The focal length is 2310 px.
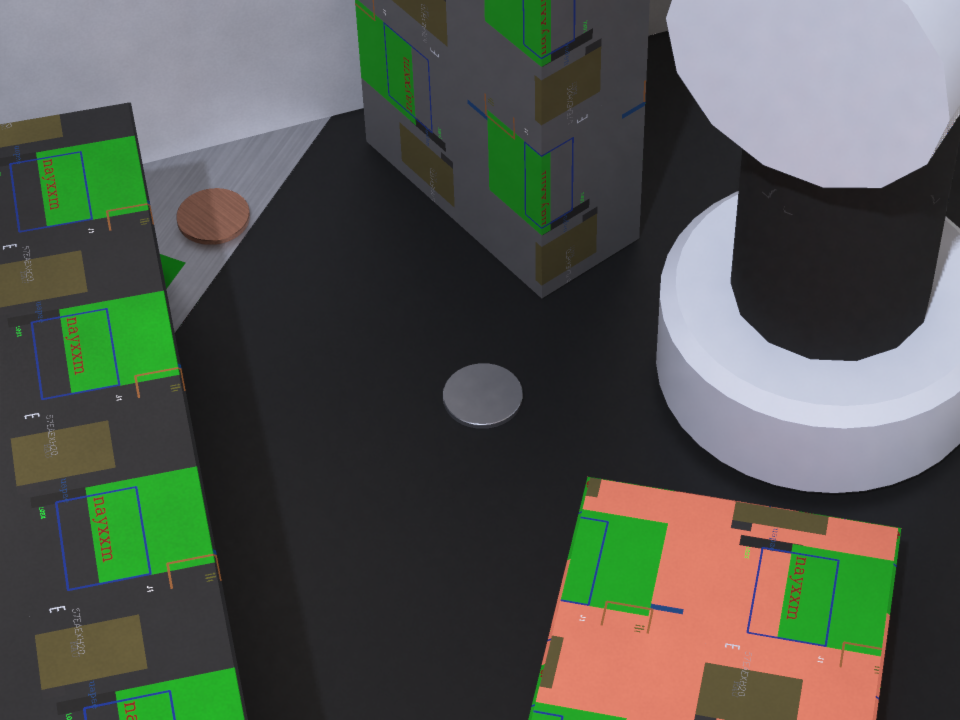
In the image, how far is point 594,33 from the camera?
0.593 meters

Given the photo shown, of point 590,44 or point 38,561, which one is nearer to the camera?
point 38,561

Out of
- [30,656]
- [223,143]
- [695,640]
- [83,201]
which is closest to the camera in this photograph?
[30,656]

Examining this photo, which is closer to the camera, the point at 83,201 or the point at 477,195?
the point at 83,201

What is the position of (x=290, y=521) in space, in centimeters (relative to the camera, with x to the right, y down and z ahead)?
(-5.0, 4.2, 60.6)

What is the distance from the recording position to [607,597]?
0.551 metres

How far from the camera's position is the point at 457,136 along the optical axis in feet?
2.118

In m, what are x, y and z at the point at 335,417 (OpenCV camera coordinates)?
(-0.039, 0.016, 0.629)

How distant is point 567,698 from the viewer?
1.748 ft

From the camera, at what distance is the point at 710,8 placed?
510mm

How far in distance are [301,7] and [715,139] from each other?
13.0cm

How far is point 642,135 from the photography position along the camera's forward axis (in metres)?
0.637

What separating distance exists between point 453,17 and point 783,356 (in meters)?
0.125

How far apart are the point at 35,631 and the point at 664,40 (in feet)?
1.021

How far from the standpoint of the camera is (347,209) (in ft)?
2.230

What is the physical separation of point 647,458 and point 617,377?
29 millimetres

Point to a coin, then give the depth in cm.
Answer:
(213, 216), 67.6 cm

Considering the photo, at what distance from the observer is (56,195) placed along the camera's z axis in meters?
0.594
